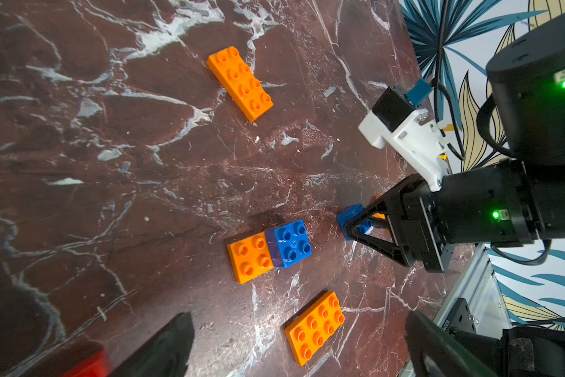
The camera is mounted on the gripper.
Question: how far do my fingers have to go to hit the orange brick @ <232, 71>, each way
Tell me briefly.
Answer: Looks like 62 mm to the left, 92 mm up and 174 mm forward.

